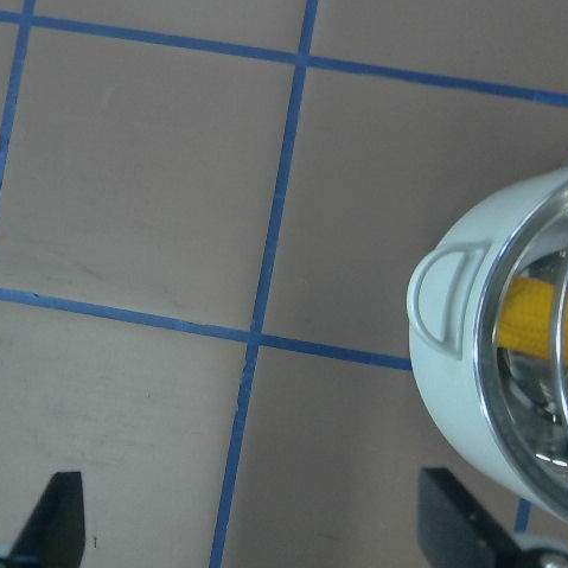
side shift to align with the lid ... right by 199 millimeters
the lid vert. offset from the tool axis, wrist cam ... up by 7 millimeters
the lid camera depth ... 356 millimeters
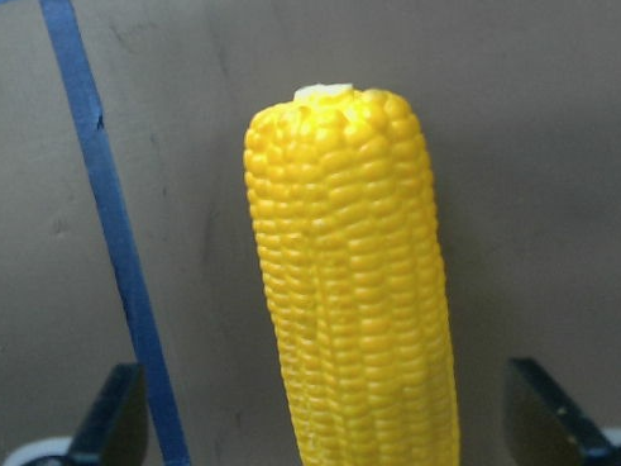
side shift to align with the corn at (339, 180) ... right by 3 millimeters
the corn vert. offset from the tool axis, wrist cam ... up by 55 millimeters
the corn camera depth ... 142 millimeters
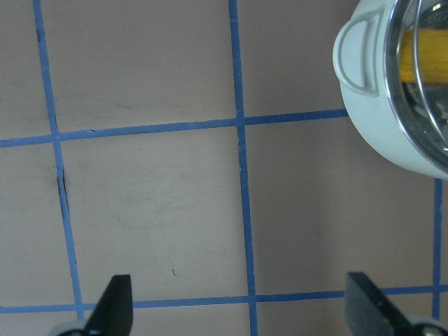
side shift to align with the lid ... right by 173 millimeters
the lid vert. offset from the tool axis, wrist cam ... up by 147 millimeters
the lid camera depth ... 311 millimeters
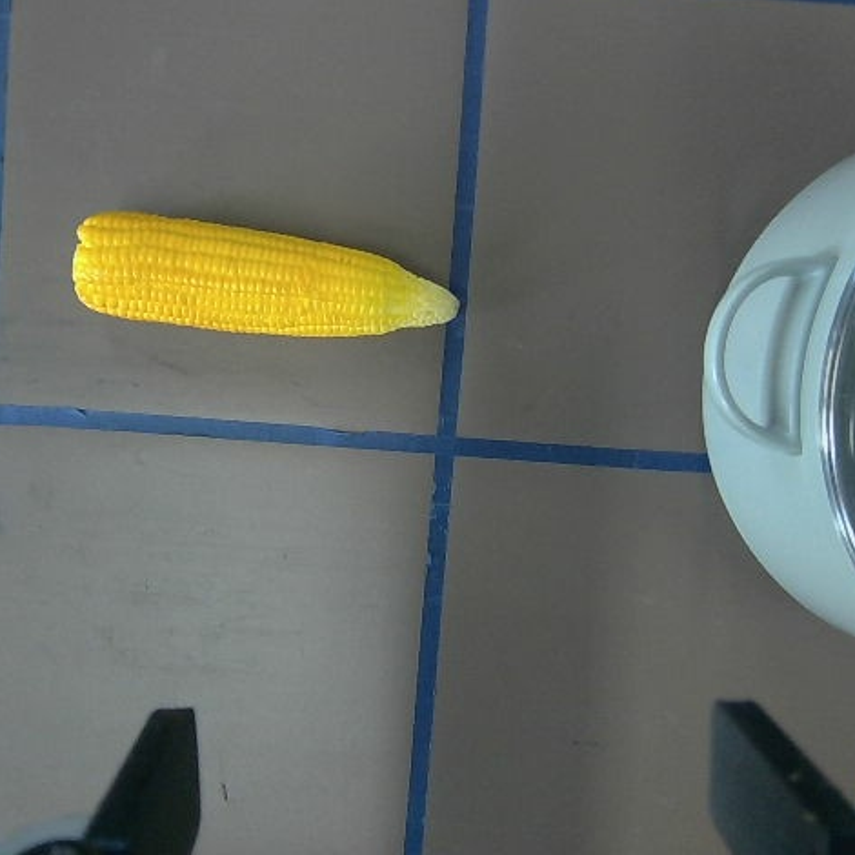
side shift to align with the pot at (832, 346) ... right by 144 millimeters
the pot vert. offset from the tool axis, wrist cam ... up by 69 millimeters
the pot camera depth ... 291 millimeters
